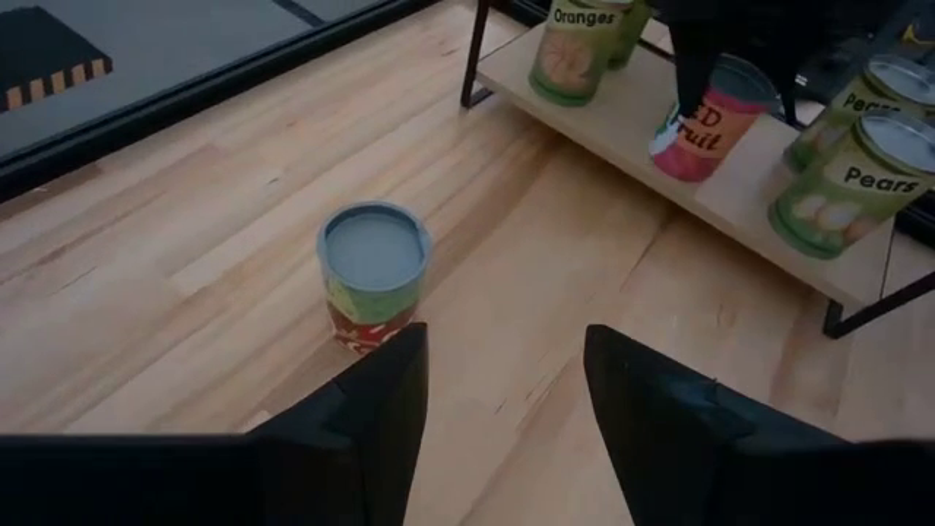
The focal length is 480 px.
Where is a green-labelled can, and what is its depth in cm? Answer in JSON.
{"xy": [579, 37], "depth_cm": 40.3}
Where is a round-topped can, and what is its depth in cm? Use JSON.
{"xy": [693, 143], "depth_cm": 39.2}
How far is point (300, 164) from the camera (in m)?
0.413
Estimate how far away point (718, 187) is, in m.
0.422
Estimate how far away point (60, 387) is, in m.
0.277
